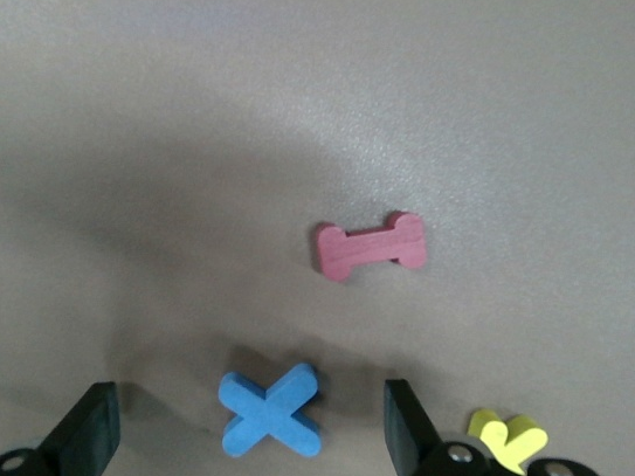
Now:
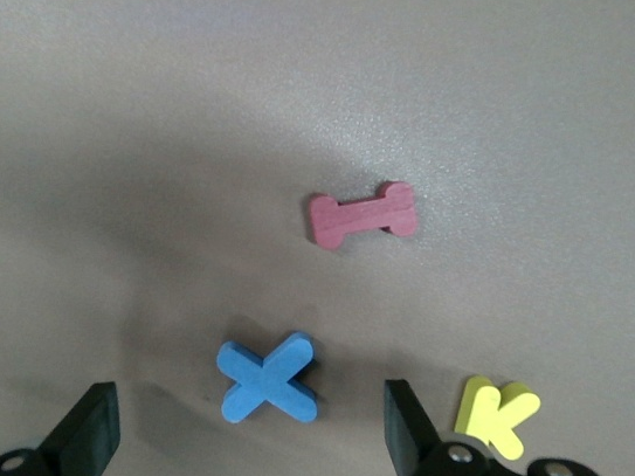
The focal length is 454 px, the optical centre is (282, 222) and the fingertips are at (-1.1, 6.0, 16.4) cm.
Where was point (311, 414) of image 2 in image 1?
[315, 448]
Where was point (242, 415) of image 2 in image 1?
[243, 450]
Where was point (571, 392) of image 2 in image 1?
[578, 426]
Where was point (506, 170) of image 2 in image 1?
[516, 201]
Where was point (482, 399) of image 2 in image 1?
[488, 434]
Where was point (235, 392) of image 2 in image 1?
[237, 425]
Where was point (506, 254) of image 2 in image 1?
[515, 286]
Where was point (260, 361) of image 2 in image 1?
[263, 393]
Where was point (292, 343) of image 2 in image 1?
[296, 376]
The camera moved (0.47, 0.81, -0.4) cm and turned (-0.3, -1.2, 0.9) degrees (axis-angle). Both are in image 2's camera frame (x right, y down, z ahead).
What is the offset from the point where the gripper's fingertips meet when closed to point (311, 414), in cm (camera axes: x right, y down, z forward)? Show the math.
In image 1: (315, 448)
Lens distortion: small
Without the rotation = (315, 448) rotated by (0.3, 1.2, -0.9) degrees = (328, 445)
Shift in y = 445 − 414 = 31 px
Pixels from centre = 445 − 222 = 223 px
Depth = (focal length × move down − pixels from centre × move ahead) / shift = (454 × 0.81 − 223 × (-0.4)) / 31 = (367.74 − (-89.2)) / 31 = 456.94 / 31 = 14.7 cm
Right of the camera = (x − centre x) × depth / focal length = (311 − 282) × 14.7 / 454 = 0.9 cm
Down from the camera = (y − centre y) × depth / focal length = (414 − 222) × 14.7 / 454 = 6.2 cm
Offset = (right, down, depth) − fingertips = (0.9, 6.2, 14.7) − (-1.1, 6.0, 16.4) = (2.0, 0.2, -1.7) cm
Between the fingers? maybe
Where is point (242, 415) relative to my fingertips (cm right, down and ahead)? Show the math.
In image 1: (243, 450)
Lens distortion: small
Without the rotation = (243, 450) rotated by (0.3, 1.2, -0.9) degrees = (256, 447)
Shift in y = 447 − 415 = 32 px
Pixels from centre = 447 − 222 = 225 px
Depth = (focal length × move down − pixels from centre × move ahead) / shift = (454 × 0.81 − 225 × (-0.4)) / 32 = (367.74 − (-90)) / 32 = 457.74 / 32 = 14.3 cm
Right of the camera = (x − centre x) × depth / focal length = (242 − 282) × 14.3 / 454 = -1.3 cm
Down from the camera = (y − centre y) × depth / focal length = (415 − 222) × 14.3 / 454 = 6.1 cm
Offset = (right, down, depth) − fingertips = (-1.3, 6.1, 14.3) − (-1.1, 6.0, 16.4) = (-0.2, 0.1, -2.1) cm
Between the fingers? yes
